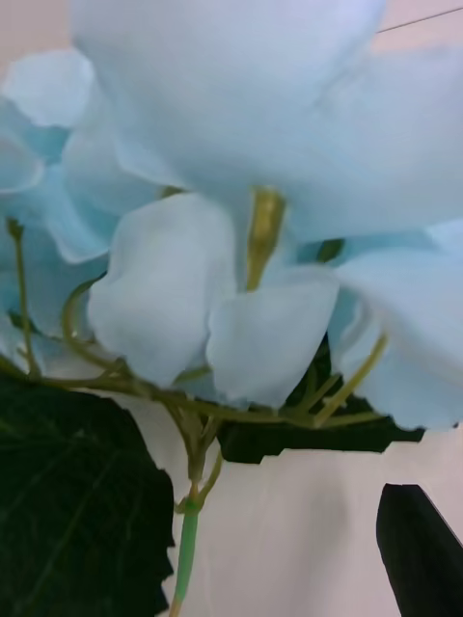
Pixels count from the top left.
[INFO] the spot at (343, 602) camera distance (millimetres): 127
[INFO] the spot at (249, 480) camera range (millimetres): 125
[INFO] the spot at (265, 457) depth estimate (millimetres): 125
[INFO] the spot at (349, 576) distance from lens (millimetres): 126
[INFO] measured distance the spot at (265, 457) to the spot at (302, 503) (millimetres): 20
